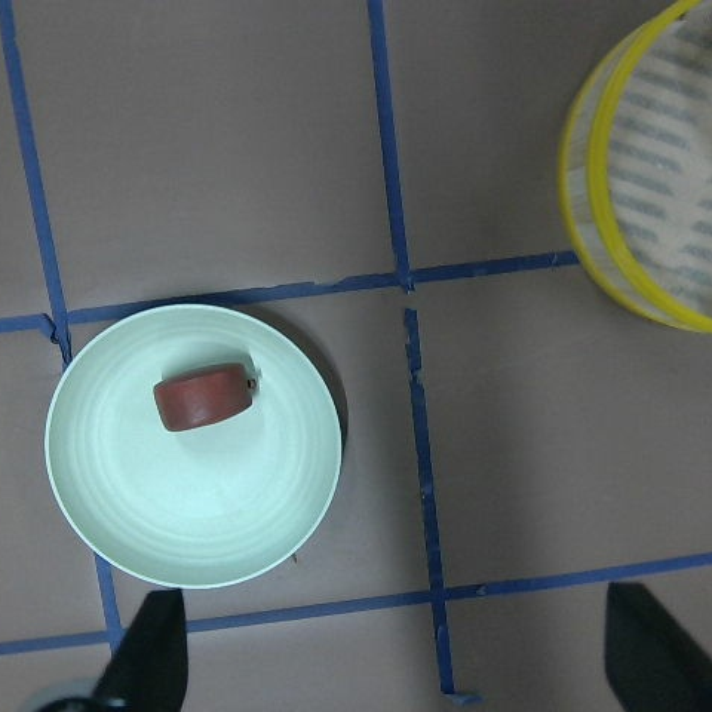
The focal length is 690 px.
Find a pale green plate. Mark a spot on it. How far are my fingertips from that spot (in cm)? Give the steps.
Where the fingertips would meet: at (390, 604), depth: about 16.0 cm
Pale green plate: at (203, 508), depth: about 49.9 cm
Ahead = object depth - fingertip depth = 49.9 - 16.0 = 33.9 cm
Right of the fingertips: about -11.1 cm
Down from the fingertips: about 5.3 cm
Distance = sqrt(ahead^2 + right^2 + down^2) = sqrt(33.9^2 + (-11.1)^2 + 5.3^2) = 36.1 cm
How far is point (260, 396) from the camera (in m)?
0.49
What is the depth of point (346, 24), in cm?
45.8
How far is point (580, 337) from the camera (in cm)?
49.3
